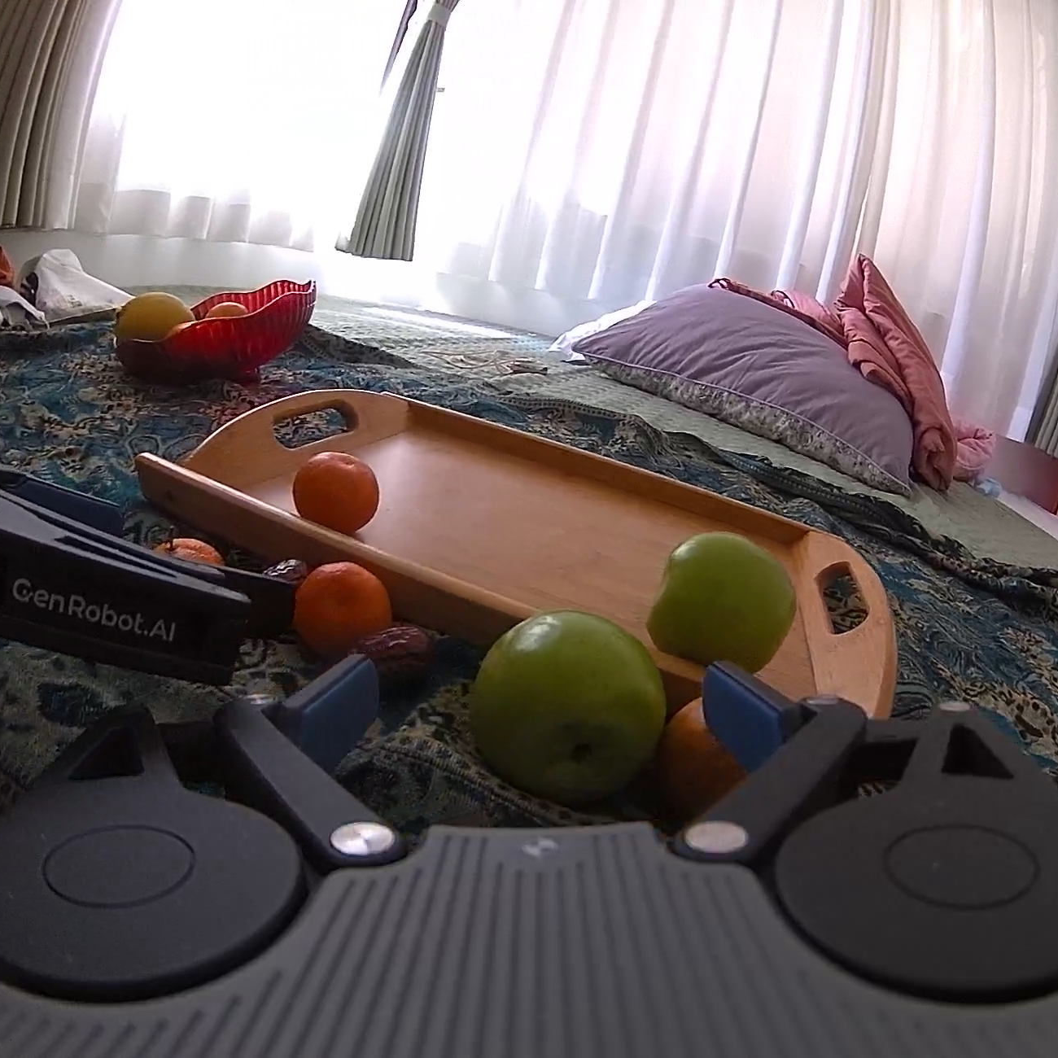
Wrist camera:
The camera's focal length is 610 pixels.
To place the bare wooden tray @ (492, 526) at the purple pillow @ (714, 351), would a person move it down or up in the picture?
up
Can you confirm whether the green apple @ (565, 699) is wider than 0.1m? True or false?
False.
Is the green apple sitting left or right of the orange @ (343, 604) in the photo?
right
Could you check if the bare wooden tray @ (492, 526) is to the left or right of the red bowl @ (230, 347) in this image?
right
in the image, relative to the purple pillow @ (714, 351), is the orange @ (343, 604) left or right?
left
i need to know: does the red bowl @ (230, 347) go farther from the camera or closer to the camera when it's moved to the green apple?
closer
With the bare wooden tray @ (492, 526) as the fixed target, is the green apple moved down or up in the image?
up
